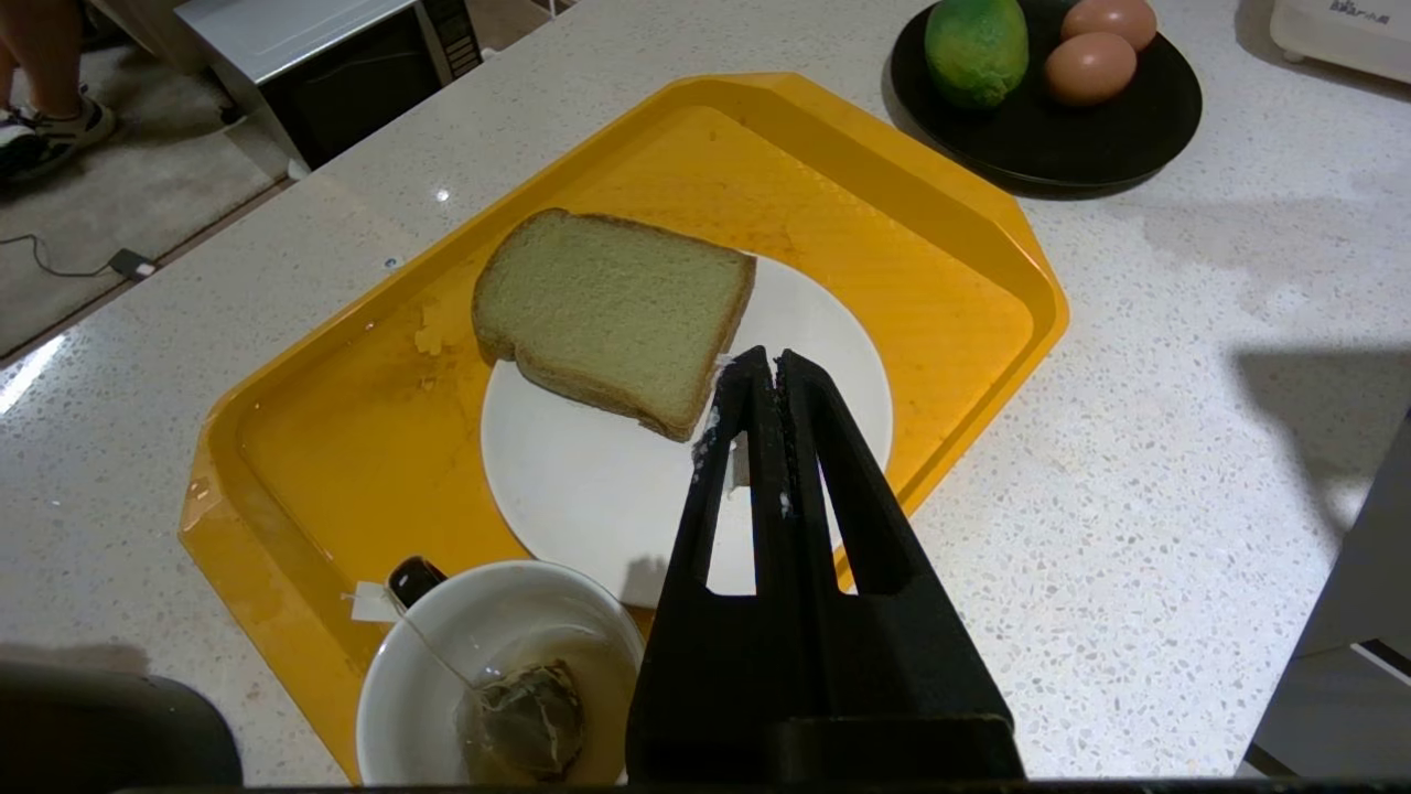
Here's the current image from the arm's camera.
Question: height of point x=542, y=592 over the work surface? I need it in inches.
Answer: It's 3.2 inches up.

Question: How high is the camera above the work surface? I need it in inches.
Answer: It's 13.3 inches up.

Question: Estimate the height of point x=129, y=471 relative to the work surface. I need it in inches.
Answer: It's 0.0 inches up.

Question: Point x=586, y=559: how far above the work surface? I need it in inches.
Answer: It's 0.7 inches up.

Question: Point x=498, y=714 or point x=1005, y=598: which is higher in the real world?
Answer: It's point x=498, y=714.

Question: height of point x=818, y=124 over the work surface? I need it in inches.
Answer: Its height is 1.0 inches.

